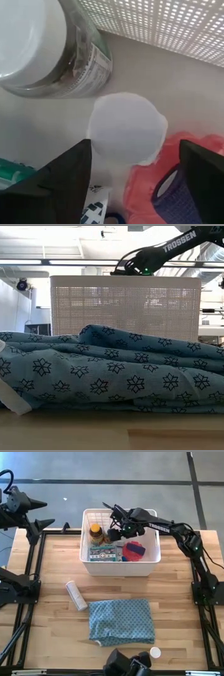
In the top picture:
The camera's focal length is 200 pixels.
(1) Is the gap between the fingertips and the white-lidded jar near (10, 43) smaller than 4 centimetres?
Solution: No.
